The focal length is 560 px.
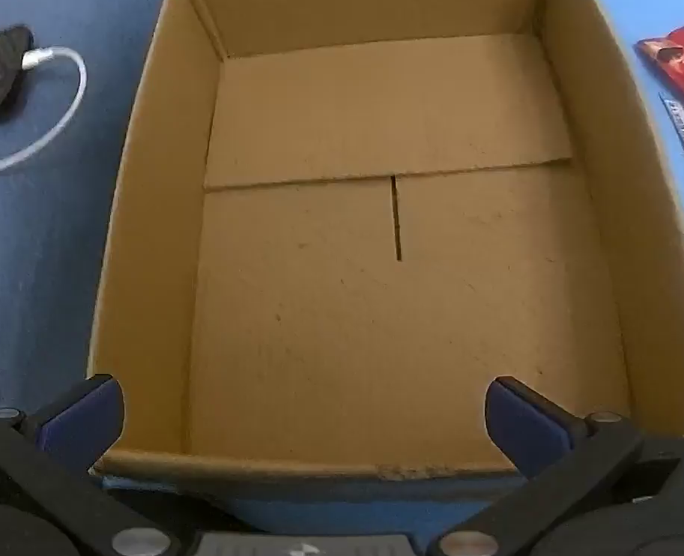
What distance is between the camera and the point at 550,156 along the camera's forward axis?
0.356 meters

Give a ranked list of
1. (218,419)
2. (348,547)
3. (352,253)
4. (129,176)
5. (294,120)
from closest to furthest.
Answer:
(348,547) < (129,176) < (218,419) < (352,253) < (294,120)

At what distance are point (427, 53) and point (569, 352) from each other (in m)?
0.251

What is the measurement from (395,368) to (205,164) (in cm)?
20.0

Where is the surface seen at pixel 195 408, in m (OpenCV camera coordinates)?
(-0.089, 0.081, 0.328)

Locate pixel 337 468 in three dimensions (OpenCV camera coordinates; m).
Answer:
(-0.001, 0.074, 0.208)

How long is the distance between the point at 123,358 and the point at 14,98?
0.577 ft

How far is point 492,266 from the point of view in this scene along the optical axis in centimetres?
33.7

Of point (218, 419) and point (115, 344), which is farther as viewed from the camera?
point (218, 419)

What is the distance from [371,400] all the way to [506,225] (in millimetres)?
139

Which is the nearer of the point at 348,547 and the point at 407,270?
the point at 348,547

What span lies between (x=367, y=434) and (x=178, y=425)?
0.364 feet

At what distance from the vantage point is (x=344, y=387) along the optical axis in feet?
1.050

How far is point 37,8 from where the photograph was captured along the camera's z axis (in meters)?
0.336

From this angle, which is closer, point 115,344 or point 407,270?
point 115,344

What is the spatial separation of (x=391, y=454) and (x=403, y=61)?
28.9cm

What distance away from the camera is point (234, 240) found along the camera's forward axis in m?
0.370

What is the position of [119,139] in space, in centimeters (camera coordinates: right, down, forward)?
(-15.0, -9.3, 34.6)

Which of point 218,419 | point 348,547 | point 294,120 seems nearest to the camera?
point 348,547

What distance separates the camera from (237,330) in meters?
0.344

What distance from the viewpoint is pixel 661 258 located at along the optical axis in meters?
0.242

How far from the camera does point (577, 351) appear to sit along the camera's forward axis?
0.306 meters

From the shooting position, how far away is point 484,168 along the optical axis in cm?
36.4
